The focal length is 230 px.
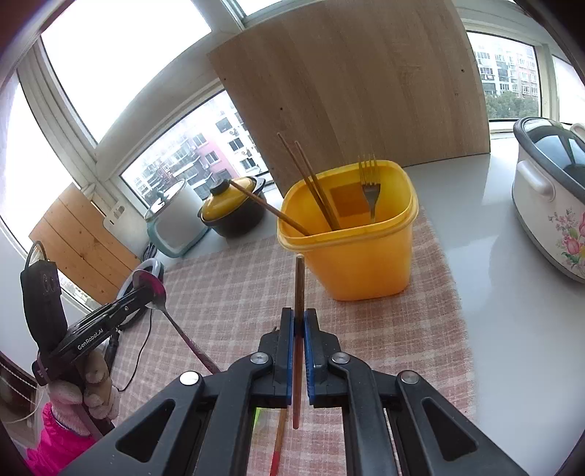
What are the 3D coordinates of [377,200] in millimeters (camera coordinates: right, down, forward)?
(102, -67, 259)

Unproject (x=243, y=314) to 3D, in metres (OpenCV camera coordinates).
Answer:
(-0.088, 0.102, 0.367)

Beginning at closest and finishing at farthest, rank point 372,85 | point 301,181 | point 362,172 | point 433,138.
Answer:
1. point 362,172
2. point 301,181
3. point 372,85
4. point 433,138

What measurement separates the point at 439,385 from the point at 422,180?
0.377 metres

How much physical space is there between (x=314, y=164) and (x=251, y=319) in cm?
35.1

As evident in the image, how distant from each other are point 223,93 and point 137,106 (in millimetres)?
261

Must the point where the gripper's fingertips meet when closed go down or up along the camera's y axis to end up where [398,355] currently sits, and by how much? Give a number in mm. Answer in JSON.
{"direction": "down", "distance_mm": 81}

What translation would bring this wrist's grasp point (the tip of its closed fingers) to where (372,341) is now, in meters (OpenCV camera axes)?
(0.094, 0.070, 0.123)

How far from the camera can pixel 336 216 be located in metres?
0.309

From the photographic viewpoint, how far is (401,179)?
0.699ft

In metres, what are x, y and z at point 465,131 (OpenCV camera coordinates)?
(0.381, -0.275, 0.338)

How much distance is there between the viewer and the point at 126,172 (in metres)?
0.651

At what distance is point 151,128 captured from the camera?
465 mm

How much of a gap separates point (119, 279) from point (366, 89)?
3.053 ft

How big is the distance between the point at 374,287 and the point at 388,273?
0.035 metres

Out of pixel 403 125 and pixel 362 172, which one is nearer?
pixel 362 172

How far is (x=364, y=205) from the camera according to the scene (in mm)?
287

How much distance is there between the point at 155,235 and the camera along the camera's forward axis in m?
0.510

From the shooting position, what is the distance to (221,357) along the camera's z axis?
32.7 centimetres

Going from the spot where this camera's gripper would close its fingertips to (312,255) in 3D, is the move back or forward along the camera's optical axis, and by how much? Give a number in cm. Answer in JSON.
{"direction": "forward", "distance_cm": 9.0}

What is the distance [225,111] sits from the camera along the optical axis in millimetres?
504

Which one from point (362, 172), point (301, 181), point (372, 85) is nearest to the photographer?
point (362, 172)

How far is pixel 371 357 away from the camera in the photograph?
0.239 meters

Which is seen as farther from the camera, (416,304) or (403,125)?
(403,125)

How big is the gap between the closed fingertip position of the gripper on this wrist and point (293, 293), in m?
0.225

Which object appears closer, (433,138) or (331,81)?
(331,81)

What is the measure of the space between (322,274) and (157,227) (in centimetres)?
48.2
